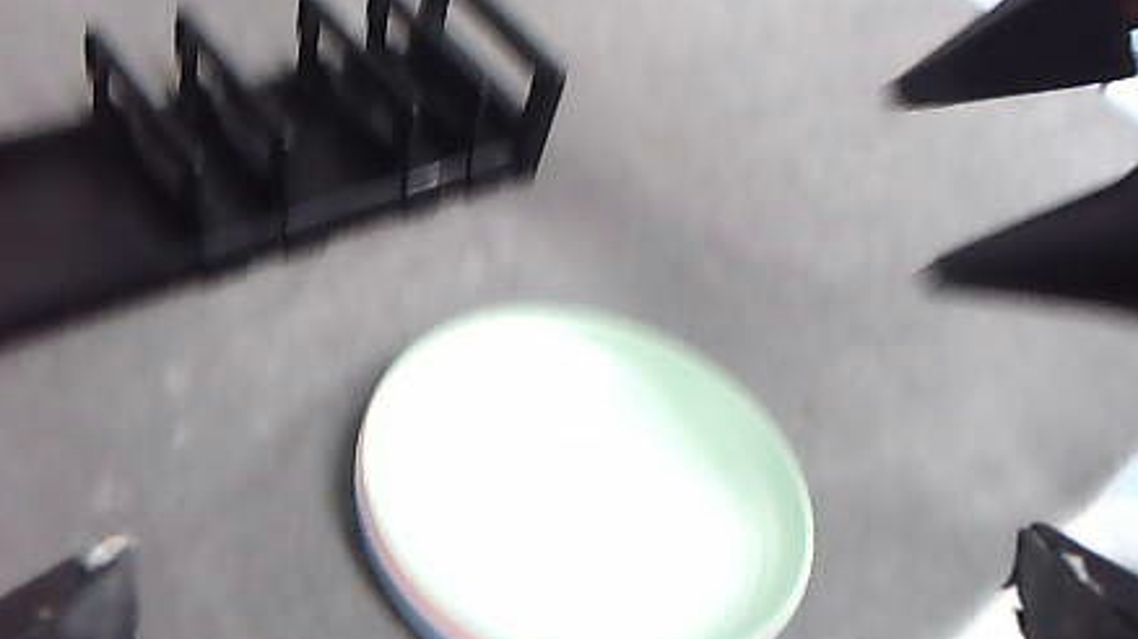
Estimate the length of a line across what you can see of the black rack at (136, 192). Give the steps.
True size ≈ 12.9 cm
Edge pixels: (86, 43), (167, 284)
Size in the image = √((167 - 86)² + (284 - 43)²) = 254 px
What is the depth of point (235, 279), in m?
0.59
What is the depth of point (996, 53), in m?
0.39
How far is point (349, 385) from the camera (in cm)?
56.4
